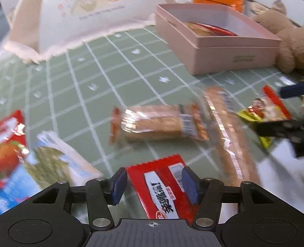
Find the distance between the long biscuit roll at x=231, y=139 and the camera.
16cm.

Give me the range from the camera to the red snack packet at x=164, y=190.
15cm.

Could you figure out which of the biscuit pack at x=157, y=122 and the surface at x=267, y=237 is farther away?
The biscuit pack at x=157, y=122.

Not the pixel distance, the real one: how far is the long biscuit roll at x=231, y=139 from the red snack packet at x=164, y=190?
8cm.

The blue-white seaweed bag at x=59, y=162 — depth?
16cm.

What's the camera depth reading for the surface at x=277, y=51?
26cm.

